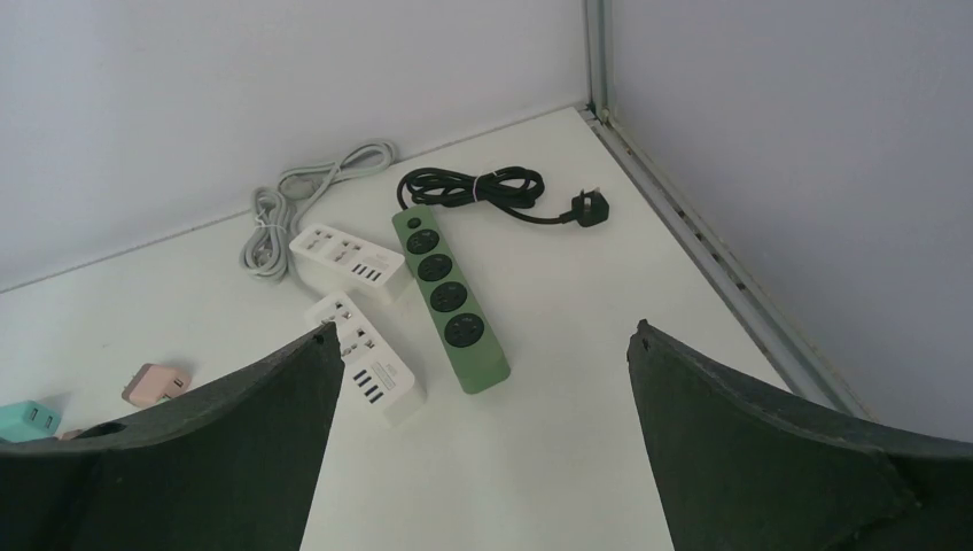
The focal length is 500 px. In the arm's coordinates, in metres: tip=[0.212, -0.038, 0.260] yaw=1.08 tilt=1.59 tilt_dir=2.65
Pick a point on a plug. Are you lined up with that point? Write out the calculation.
Plug: at (591, 209)
Going straight down, the gripper lands at: (564, 535)
Error right in the picture ≈ 0.060 m
Error up in the picture ≈ 0.317 m
Picture right, in the arm's axes = (cos(yaw), sin(yaw)) = (cos(1.08), sin(1.08)) = (0.471, 0.882)
Picture up, in the arm's axes = (-sin(yaw), cos(yaw)) = (-0.882, 0.471)
Move = error right * picture right + error up * picture up = 0.060 * (0.471, 0.882) + 0.317 * (-0.882, 0.471) = (-0.251, 0.202) m
Goal = tip + move = (0.212, -0.038) + (-0.251, 0.202) = (-0.039, 0.164) m
Length of the move = sqrt((-0.251)^2 + 0.202^2) = 0.322 m
Lined up (within 0.02 m)? 0.322 >= 0.02, so no
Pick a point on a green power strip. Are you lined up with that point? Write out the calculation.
Green power strip: at (451, 294)
Going straight down, the gripper lands at: (564, 535)
Error right in the picture ≈ -0.087 m
Error up in the picture ≈ 0.212 m
Picture right, in the arm's axes = (cos(yaw), sin(yaw)) = (cos(1.08), sin(1.08)) = (0.471, 0.882)
Picture up, in the arm's axes = (-sin(yaw), cos(yaw)) = (-0.882, 0.471)
Move = error right * picture right + error up * picture up = -0.087 * (0.471, 0.882) + 0.212 * (-0.882, 0.471) = (-0.228, 0.023) m
Goal = tip + move = (0.212, -0.038) + (-0.228, 0.023) = (-0.016, -0.015) m
Length of the move = sqrt((-0.228)^2 + 0.023^2) = 0.229 m
Lined up (within 0.02 m)? 0.229 >= 0.02, so no
